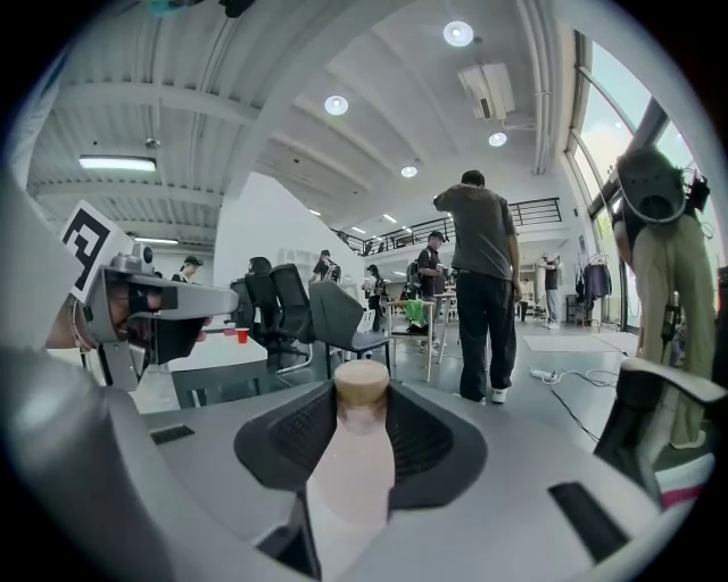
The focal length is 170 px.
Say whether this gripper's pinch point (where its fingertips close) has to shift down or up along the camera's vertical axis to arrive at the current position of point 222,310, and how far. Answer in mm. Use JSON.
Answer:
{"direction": "up", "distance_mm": 36}

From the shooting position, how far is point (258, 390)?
66.9 cm

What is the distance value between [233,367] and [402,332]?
3.973 feet

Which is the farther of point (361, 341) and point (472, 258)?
point (361, 341)

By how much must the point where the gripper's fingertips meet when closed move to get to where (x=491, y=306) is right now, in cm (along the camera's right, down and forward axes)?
(75.6, 2.2, 77.4)

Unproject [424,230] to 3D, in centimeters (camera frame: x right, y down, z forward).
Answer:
(236.1, -252.0, 637.3)

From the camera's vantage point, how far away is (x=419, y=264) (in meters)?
2.140

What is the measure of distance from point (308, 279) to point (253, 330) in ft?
7.703

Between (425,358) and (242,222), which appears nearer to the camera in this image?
(425,358)

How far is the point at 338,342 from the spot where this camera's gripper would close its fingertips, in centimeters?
96.6

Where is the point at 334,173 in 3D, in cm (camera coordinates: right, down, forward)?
(-114.7, -457.6, 569.1)

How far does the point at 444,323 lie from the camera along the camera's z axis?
1.692 metres

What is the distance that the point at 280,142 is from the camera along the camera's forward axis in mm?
3922

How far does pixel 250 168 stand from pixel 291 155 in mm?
4354

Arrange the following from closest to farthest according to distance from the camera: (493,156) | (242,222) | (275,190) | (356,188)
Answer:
1. (242,222)
2. (275,190)
3. (493,156)
4. (356,188)

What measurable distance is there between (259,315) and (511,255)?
2.206m

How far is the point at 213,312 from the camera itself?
131mm

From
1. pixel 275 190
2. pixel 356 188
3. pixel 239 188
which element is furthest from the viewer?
pixel 356 188

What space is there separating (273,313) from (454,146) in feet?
23.777

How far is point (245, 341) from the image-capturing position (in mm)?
827

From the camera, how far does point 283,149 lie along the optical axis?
423.0 cm

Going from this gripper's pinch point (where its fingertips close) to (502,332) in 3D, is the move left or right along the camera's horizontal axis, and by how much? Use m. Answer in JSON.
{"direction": "right", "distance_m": 0.847}

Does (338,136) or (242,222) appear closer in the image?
(242,222)

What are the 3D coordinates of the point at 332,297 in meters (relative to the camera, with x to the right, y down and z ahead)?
(-0.190, 0.021, 0.991)

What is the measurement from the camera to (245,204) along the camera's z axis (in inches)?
96.99

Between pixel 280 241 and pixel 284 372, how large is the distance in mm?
2680

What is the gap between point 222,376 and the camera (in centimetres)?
52.3
